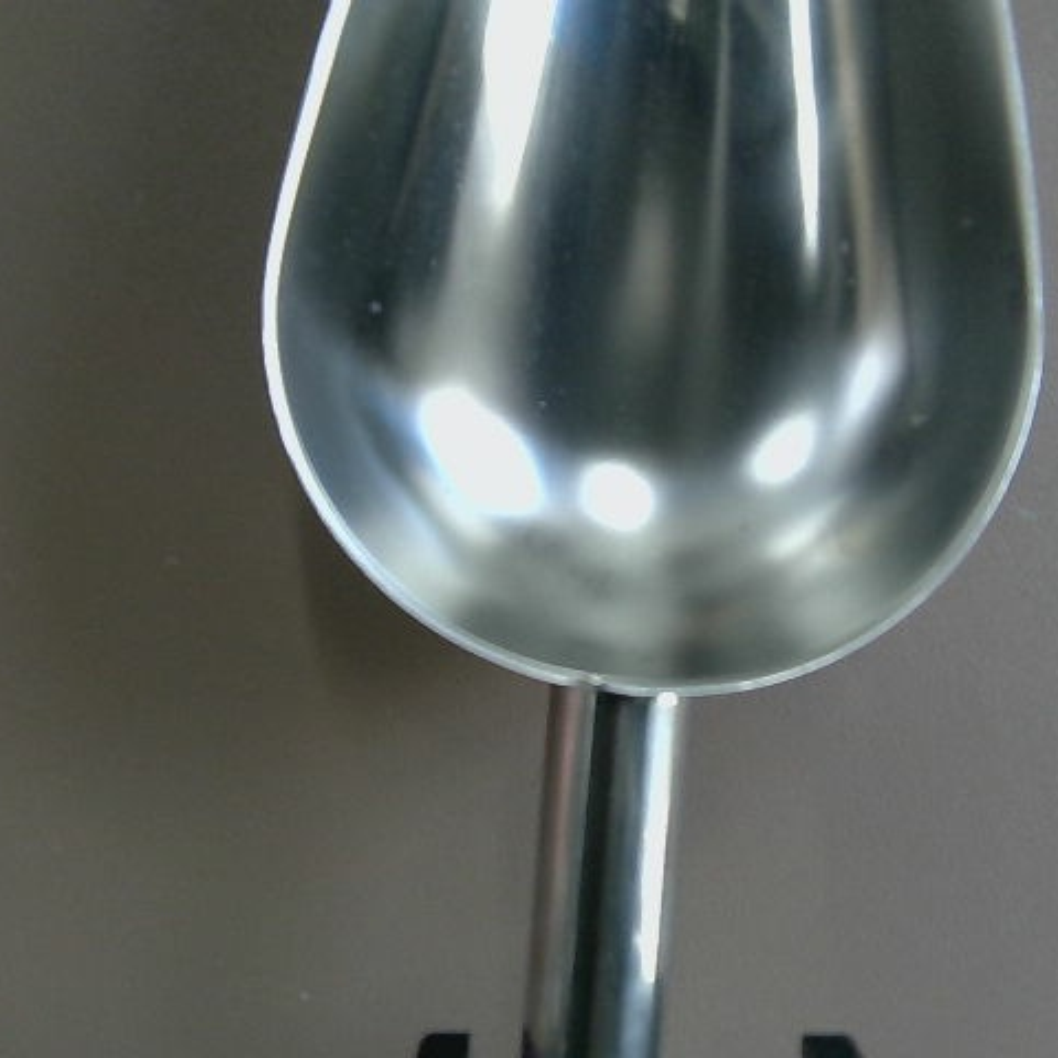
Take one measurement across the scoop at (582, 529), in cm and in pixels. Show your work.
Real span ≈ 7.9 cm
Opposite edges: (329, 529), (981, 529)
Span in the image = 981 − 329 = 652 px
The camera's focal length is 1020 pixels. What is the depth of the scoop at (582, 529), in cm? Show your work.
Depth = focal length × real span ÷ span in the image = 1020 × 7.9 ÷ 652 = 12.4 cm
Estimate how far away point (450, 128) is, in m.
0.128
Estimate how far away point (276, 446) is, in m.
0.171
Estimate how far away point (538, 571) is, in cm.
12.5
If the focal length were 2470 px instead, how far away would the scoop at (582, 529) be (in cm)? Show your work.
Depth = focal length × real span ÷ span in the image = 2470 × 7.9 ÷ 652 = 29.9 cm
